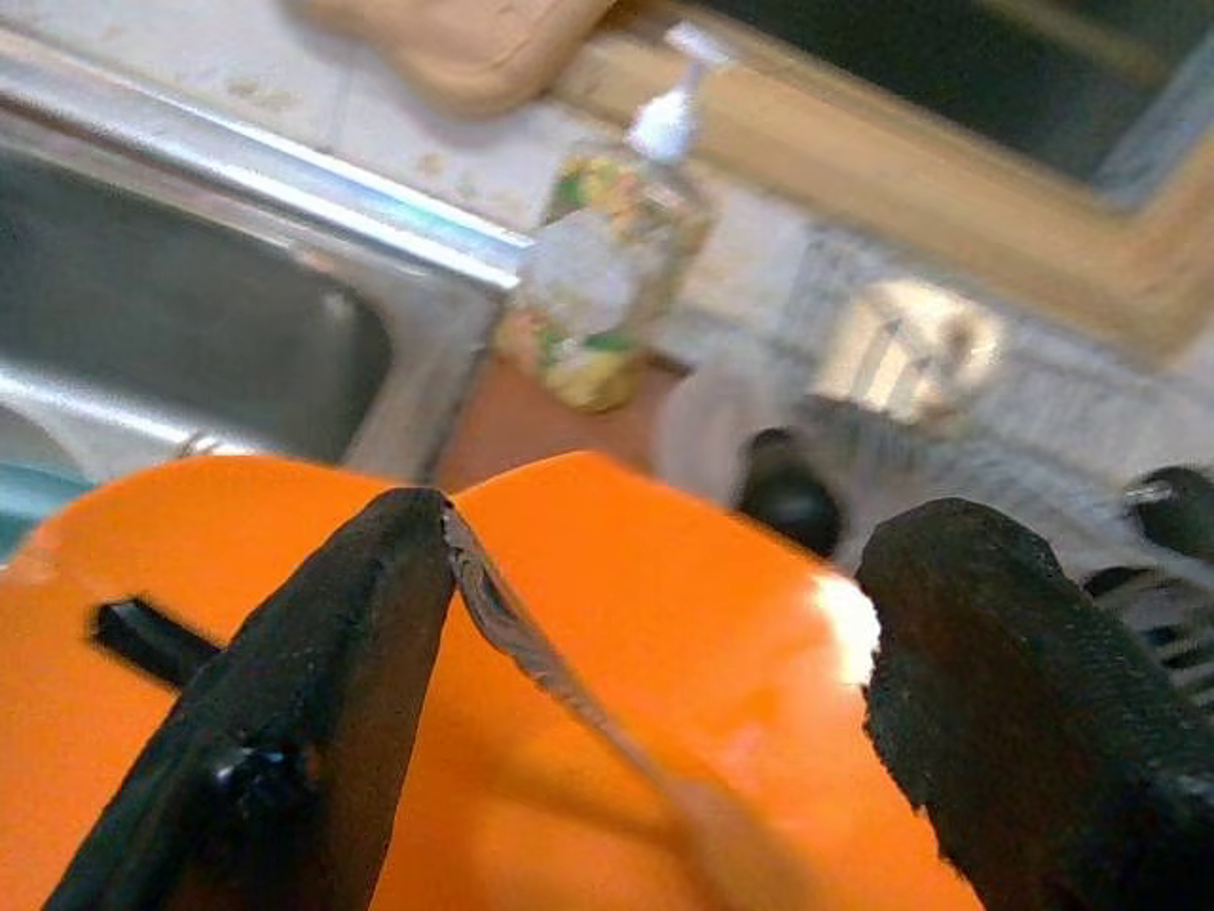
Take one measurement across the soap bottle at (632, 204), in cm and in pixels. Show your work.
Real span ≈ 18.7 cm
Opposite edges: (546, 388), (712, 38)
Span in pixels = √((712 − 546)² + (388 − 38)²) = 387 px
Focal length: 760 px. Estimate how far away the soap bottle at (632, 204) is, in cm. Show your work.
Distance from the camera = focal length × real span / span in pixels = 760 × 18.7 / 387 = 36.7 cm
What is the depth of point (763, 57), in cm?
49.9
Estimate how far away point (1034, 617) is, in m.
0.071
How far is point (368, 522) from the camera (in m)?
0.086
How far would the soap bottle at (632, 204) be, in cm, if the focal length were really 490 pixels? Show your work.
Distance from the camera = focal length × real span / span in pixels = 490 × 18.7 / 387 = 23.7 cm
